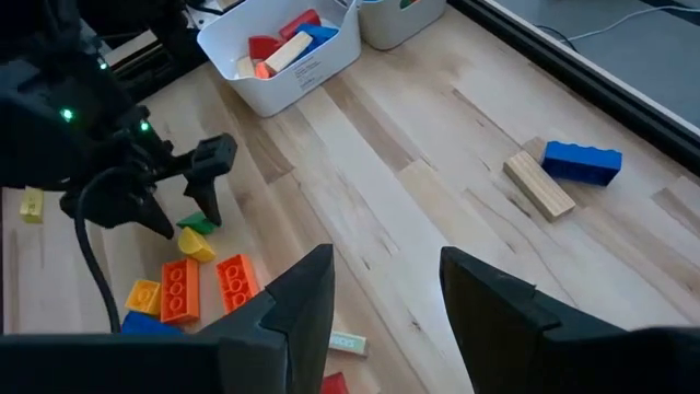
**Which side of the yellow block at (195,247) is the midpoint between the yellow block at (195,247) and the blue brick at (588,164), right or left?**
right

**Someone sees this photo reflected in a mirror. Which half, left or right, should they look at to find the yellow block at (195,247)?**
right

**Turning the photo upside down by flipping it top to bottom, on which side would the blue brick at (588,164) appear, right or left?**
right

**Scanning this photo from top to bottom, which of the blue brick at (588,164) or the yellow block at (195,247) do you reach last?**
the yellow block

